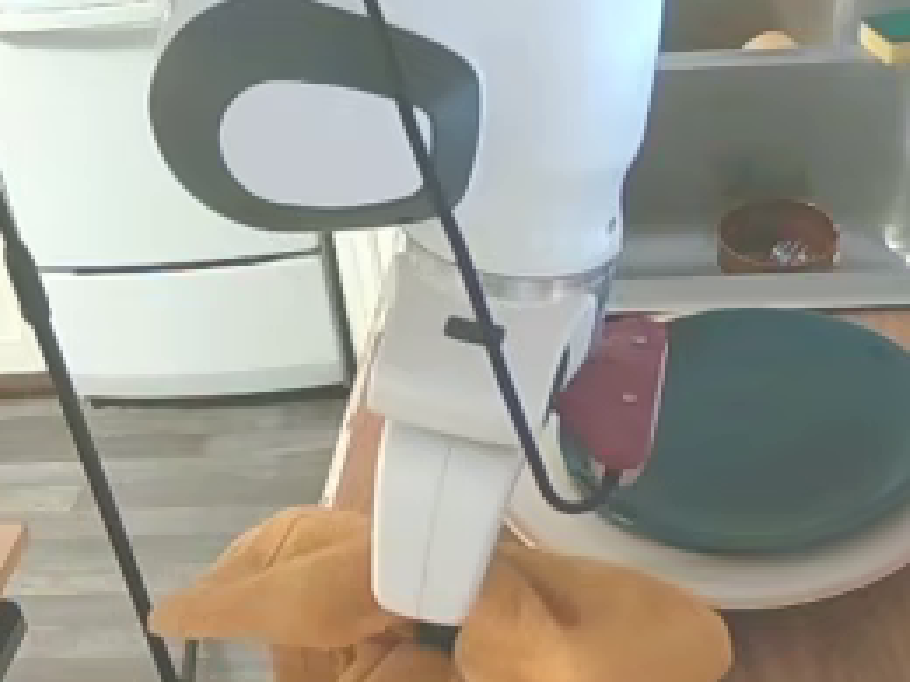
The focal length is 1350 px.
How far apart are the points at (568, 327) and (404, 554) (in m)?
0.102
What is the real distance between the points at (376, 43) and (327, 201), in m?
0.055
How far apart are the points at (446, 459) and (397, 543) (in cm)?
3.7
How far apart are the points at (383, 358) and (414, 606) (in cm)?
9.5
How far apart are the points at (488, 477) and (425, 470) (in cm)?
2.3
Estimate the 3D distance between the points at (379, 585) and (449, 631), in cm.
13.4
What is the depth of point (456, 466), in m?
0.480
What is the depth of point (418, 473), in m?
0.481
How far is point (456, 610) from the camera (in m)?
0.498
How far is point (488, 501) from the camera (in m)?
0.479
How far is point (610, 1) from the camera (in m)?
0.446
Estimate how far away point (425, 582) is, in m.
0.495
